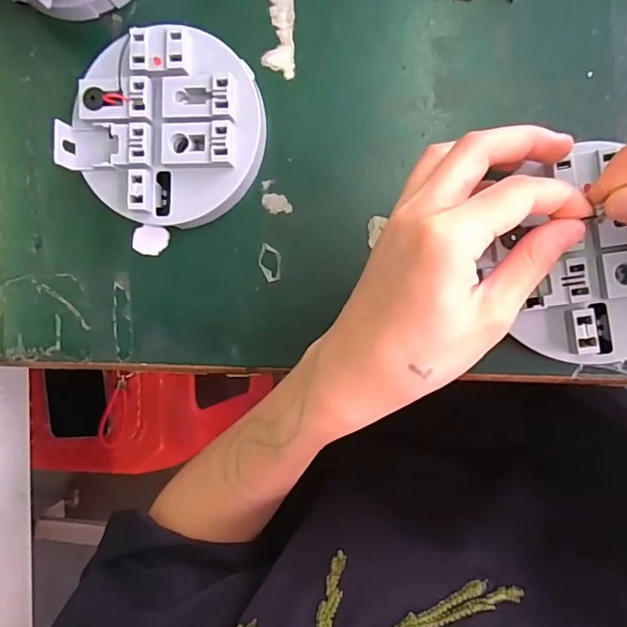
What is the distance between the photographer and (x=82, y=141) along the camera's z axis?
10.74 inches

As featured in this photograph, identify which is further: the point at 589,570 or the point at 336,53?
the point at 336,53

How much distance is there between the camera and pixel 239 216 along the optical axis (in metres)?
0.276

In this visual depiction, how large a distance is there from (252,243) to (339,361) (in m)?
0.095

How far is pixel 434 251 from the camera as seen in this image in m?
0.187

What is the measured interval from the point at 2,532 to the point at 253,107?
0.320 meters

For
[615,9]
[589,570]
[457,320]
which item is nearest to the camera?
[457,320]

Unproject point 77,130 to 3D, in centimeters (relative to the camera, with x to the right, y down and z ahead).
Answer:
(-12.8, -9.9, 27.1)

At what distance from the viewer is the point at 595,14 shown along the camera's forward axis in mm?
247

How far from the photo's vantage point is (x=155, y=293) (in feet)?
0.935

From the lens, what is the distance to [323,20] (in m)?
0.269

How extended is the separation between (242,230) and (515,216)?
14.4 cm

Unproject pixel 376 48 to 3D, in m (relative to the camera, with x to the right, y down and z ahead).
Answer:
(0.034, -0.141, 0.266)

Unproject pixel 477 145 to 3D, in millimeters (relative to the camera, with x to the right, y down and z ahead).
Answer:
(68, -70, 209)

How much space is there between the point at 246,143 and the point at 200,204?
40 mm

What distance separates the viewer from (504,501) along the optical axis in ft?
0.900

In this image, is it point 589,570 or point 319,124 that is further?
point 319,124

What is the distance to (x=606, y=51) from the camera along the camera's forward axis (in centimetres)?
24.8

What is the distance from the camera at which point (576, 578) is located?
217 mm

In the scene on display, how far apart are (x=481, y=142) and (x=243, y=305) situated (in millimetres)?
145

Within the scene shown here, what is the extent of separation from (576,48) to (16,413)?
40.5 cm

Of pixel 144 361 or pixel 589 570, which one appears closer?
pixel 589 570

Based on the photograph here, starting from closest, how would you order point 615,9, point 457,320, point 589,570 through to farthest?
point 457,320
point 589,570
point 615,9
